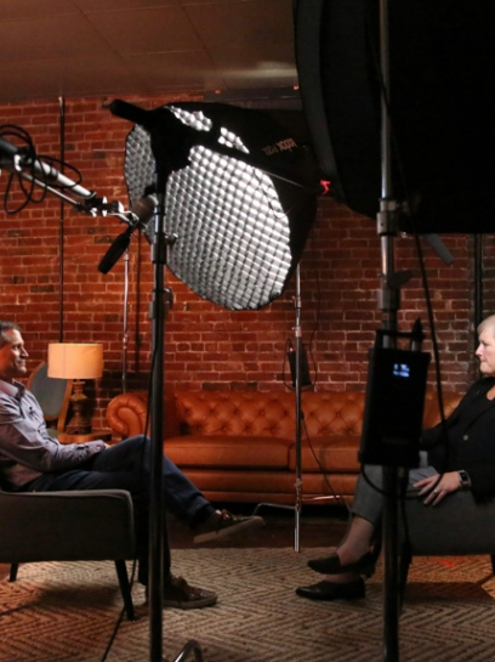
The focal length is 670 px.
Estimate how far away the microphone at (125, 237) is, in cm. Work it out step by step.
Opposite edges: (154, 197), (98, 271)
Actual span across the line of sight ≈ 18.8 cm
Span in the image = √((154 − 98)² + (271 − 197)²) = 93 px
Distance = focal length × actual span / span in the image = 670 × 18.8 / 93 = 135.4 cm
